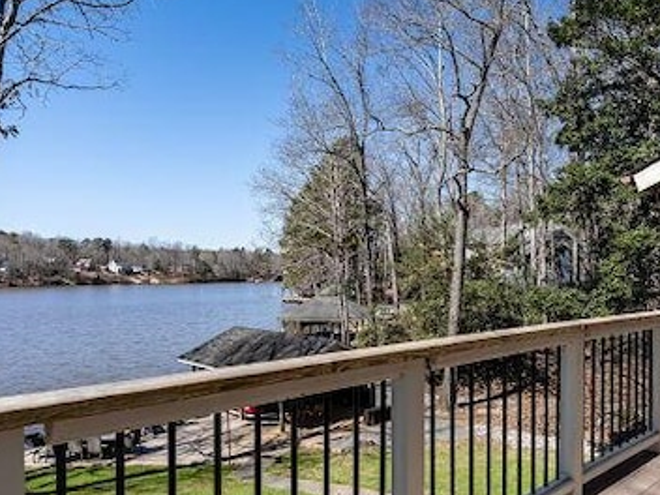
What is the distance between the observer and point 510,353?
2.36 meters

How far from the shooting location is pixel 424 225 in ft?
69.1

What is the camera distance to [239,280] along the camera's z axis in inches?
2981

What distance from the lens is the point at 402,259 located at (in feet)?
70.2

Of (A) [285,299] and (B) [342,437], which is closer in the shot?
(B) [342,437]

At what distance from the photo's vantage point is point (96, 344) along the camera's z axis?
114ft

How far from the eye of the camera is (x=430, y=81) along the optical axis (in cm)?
1624

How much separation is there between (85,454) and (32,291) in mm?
59857

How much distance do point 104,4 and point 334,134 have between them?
32.9 ft

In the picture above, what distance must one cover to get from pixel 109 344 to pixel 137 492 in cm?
2526

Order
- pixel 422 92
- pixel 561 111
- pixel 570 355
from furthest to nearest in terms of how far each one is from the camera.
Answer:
1. pixel 422 92
2. pixel 561 111
3. pixel 570 355

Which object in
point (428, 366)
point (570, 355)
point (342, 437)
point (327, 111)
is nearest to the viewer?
point (428, 366)

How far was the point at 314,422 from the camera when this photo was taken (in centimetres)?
1619

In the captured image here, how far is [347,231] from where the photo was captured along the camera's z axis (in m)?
23.7

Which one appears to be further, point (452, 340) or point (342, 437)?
point (342, 437)

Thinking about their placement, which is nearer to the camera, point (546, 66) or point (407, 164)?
point (546, 66)

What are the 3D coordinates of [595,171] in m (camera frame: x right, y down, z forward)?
(4.43, -1.27, 9.70)

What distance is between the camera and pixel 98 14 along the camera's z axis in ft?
36.8

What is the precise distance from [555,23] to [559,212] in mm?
3549

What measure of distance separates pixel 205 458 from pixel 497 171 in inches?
377

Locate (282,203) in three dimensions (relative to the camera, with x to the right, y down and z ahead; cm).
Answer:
(-165, -161, 2334)

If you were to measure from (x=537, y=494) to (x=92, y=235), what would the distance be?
74.5 metres

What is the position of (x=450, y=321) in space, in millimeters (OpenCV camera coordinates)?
(2738, 1660, 13291)
